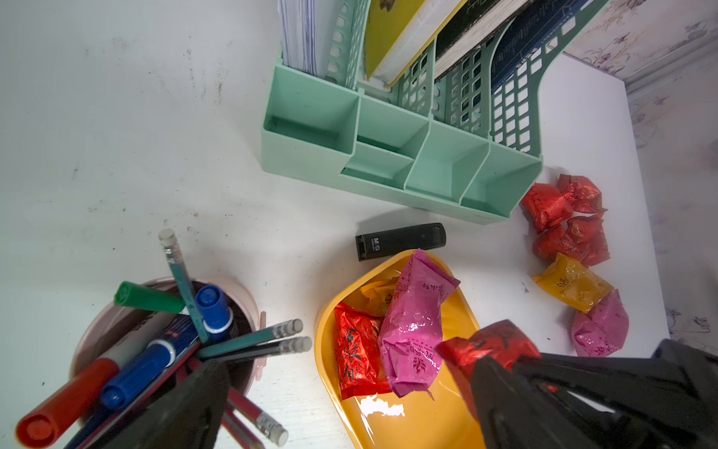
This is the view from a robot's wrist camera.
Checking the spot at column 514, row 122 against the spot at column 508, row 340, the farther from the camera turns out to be the spot at column 514, row 122.
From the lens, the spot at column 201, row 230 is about twenty-seven centimetres away.
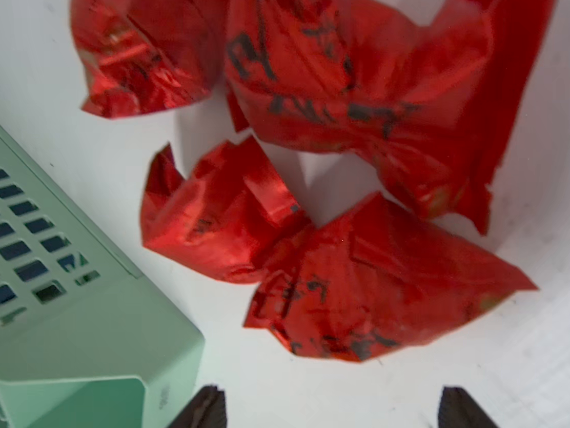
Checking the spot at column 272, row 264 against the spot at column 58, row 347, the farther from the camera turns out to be the spot at column 58, row 347.
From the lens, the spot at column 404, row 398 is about fifteen centimetres away.
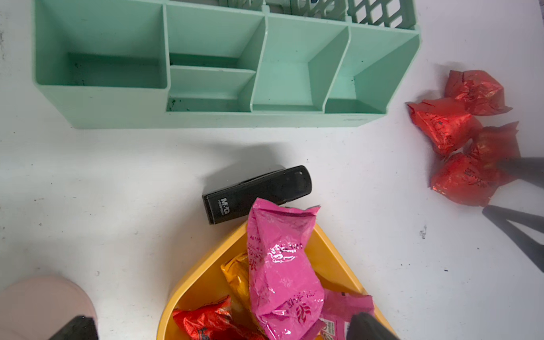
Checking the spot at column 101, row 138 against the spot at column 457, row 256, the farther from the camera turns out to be the spot at column 457, row 256.
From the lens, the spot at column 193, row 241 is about twenty-six centimetres away.
